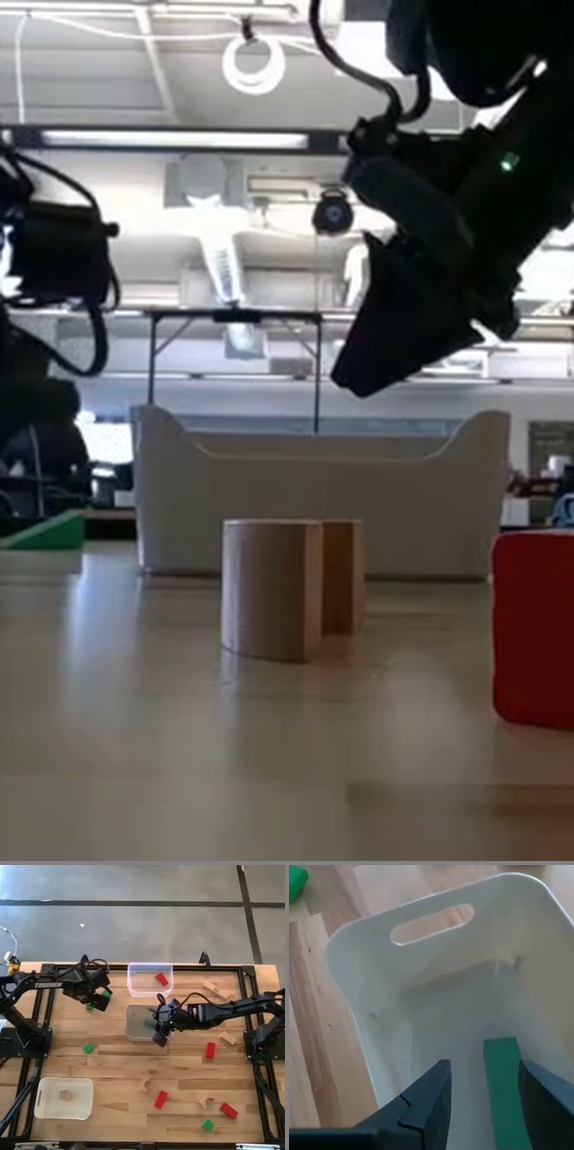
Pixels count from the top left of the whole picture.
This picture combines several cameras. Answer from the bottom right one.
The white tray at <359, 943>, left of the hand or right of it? Left
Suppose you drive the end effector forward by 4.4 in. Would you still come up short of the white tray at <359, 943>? No
